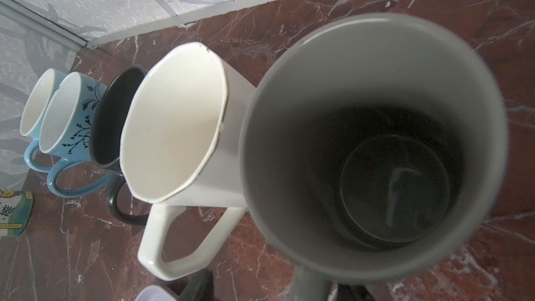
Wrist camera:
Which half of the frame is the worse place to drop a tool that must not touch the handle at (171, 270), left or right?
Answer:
Left
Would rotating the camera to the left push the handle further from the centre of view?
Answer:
No
